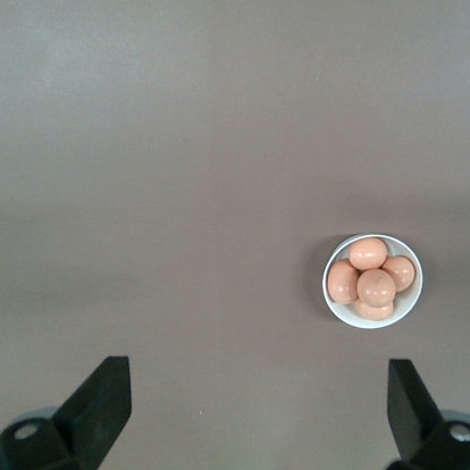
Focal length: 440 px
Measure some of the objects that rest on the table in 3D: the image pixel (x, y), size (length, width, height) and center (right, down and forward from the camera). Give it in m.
1. white bowl: [405, 301]; [0.115, 0.107, 0.043]; [0.166, 0.054, 0.525] m

